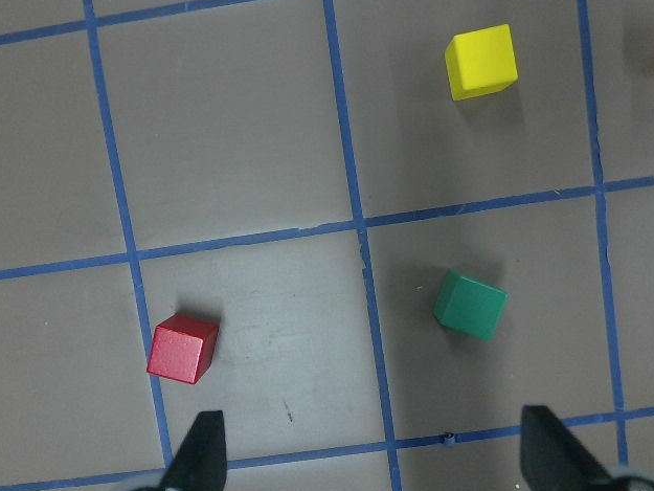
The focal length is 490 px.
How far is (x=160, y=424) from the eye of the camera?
0.524 meters

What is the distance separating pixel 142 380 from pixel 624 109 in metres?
0.563

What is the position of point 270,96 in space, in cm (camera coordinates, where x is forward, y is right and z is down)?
(48.5, -5.6, -14.8)

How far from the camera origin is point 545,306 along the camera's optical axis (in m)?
0.493

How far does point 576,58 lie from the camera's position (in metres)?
0.468

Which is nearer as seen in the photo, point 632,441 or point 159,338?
point 159,338

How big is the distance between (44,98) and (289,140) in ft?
0.832

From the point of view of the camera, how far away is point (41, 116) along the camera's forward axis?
49.7 cm

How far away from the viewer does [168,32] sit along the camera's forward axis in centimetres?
48.3

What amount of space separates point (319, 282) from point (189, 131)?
0.202 m

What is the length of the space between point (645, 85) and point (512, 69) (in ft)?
0.503

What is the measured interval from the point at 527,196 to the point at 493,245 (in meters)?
0.059

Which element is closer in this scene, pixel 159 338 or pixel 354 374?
pixel 159 338

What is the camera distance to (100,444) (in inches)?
20.79

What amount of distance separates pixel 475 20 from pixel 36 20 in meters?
0.437

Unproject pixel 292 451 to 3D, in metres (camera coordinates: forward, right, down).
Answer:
(0.520, -0.037, 0.221)

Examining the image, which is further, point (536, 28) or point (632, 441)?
point (632, 441)

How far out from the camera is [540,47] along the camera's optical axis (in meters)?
0.469

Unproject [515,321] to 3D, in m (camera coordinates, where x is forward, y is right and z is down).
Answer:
(0.495, 0.193, 0.078)

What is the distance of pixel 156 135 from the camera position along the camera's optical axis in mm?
493

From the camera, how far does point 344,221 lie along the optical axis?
493 millimetres
